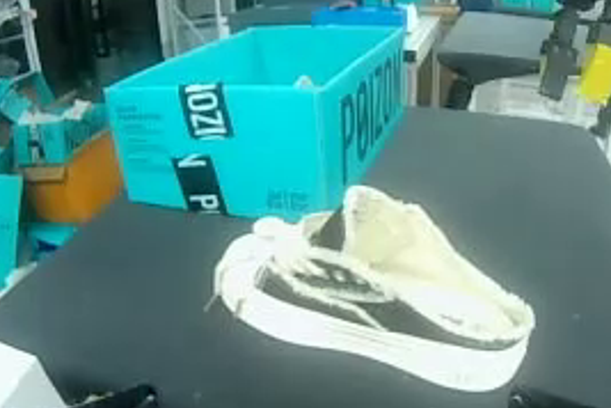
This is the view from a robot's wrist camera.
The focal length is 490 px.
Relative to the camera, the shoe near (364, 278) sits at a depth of 30.6 cm.
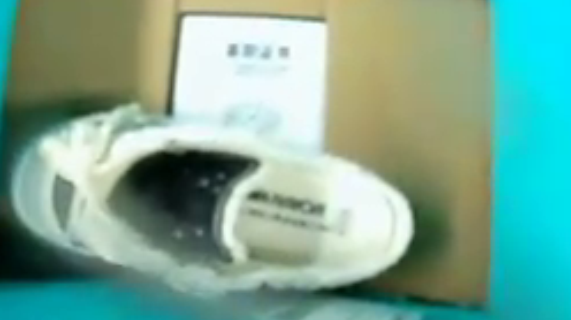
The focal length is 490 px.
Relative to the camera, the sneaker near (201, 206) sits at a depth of 26.9 cm.
